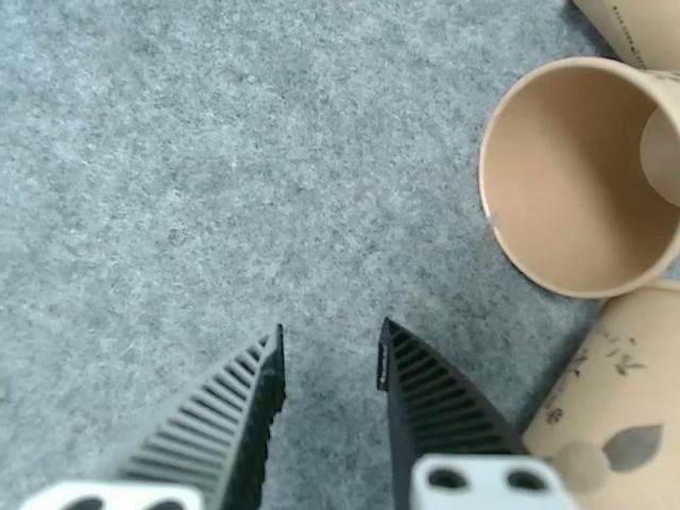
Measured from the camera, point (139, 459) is 8 cm away.
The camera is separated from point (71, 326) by 18 cm.
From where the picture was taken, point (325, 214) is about 19 cm away.
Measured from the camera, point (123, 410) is 17 cm away.
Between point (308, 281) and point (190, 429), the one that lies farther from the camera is point (308, 281).
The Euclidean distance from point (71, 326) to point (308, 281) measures 9 cm.
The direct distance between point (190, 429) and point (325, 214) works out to 11 cm.
